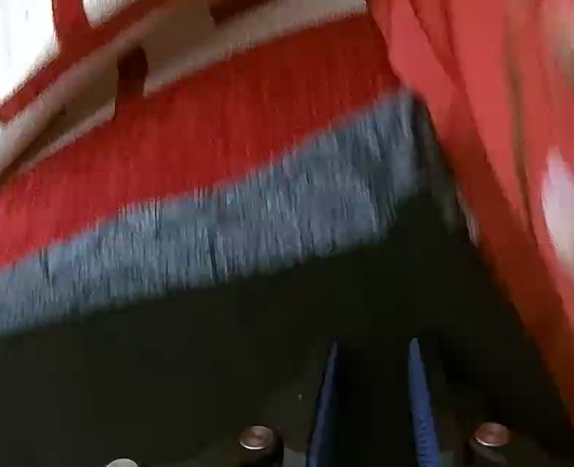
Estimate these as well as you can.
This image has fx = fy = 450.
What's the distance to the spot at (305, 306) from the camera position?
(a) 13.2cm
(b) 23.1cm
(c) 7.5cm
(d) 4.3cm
a
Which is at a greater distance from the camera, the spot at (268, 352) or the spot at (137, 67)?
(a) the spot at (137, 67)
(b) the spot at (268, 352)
a
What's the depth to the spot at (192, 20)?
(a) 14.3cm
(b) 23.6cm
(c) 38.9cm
b
